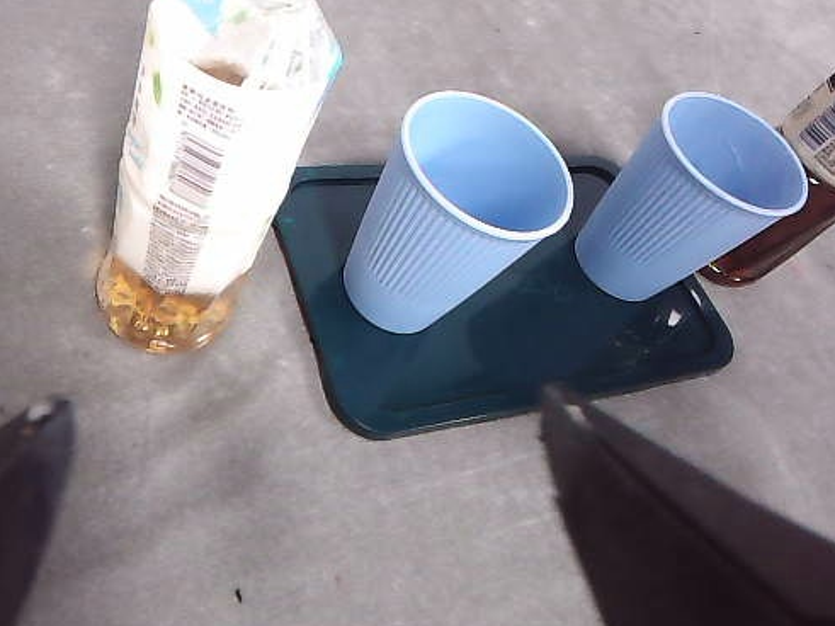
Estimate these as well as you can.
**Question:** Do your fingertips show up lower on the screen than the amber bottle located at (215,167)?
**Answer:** Yes.

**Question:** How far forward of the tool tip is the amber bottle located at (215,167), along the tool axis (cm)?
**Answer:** About 14.0cm.

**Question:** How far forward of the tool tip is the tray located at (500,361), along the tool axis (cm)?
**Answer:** About 25.2cm.

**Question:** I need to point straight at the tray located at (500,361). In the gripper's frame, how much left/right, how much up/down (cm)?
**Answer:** 10.0cm to the right, 13.7cm down.

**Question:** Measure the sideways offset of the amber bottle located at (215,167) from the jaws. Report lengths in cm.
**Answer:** 3.2cm to the left.

